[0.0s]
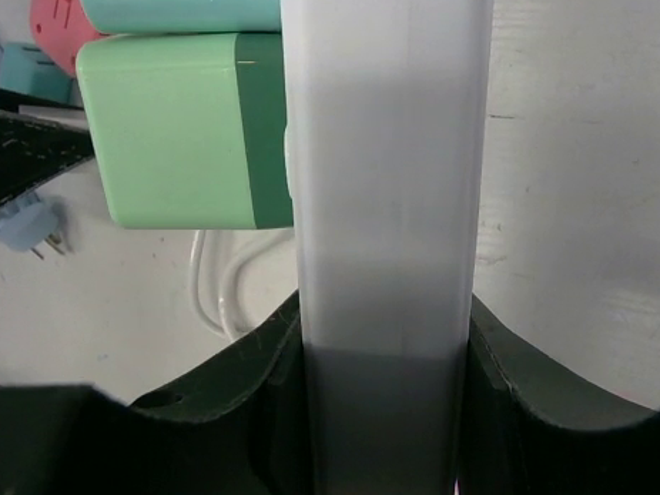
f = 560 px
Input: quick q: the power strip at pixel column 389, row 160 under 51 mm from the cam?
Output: nope
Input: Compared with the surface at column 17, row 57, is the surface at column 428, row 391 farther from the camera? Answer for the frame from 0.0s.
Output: nope
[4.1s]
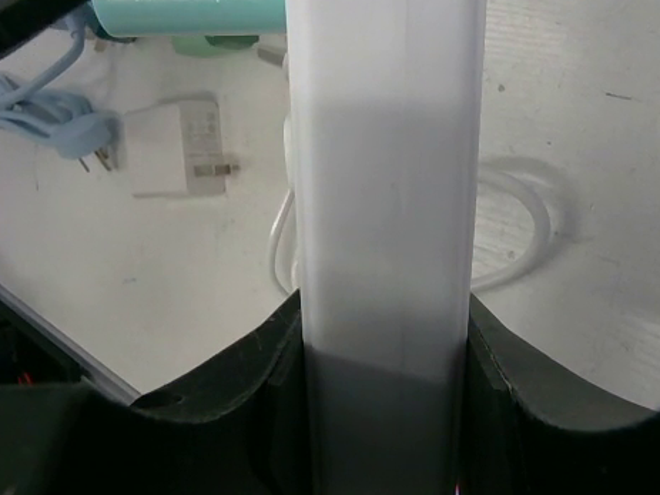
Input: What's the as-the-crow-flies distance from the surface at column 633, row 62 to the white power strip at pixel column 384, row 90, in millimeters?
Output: 163 mm
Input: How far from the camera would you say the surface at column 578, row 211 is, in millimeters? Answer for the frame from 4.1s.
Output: 216 mm
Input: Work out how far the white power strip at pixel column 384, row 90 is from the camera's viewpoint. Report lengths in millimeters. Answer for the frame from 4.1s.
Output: 79 mm
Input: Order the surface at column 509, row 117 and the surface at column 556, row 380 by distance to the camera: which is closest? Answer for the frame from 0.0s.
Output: the surface at column 556, row 380
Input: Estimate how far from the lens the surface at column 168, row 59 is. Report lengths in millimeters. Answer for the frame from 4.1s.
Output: 364 mm
